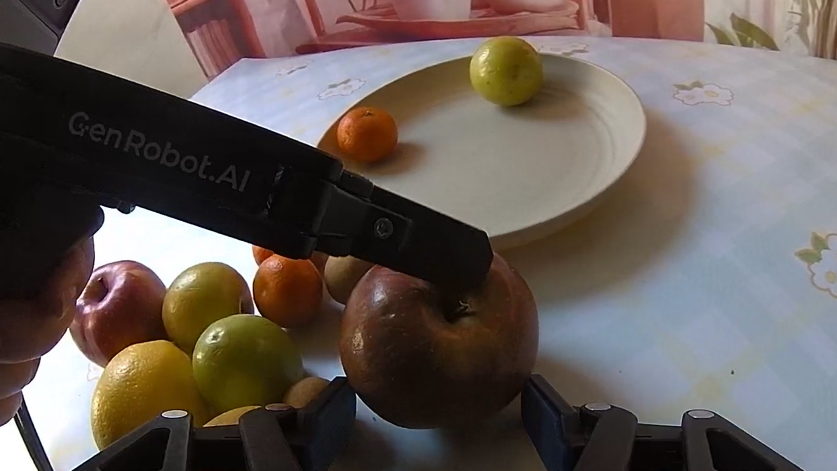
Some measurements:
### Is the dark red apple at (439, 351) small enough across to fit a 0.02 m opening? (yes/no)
no

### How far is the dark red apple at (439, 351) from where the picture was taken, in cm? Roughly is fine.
12 cm

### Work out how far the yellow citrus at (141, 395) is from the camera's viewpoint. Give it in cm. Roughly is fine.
16 cm

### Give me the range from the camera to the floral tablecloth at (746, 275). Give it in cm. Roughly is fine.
18 cm

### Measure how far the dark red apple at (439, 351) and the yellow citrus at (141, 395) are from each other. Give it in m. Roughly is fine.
0.13 m

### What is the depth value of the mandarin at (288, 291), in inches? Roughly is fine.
8 in

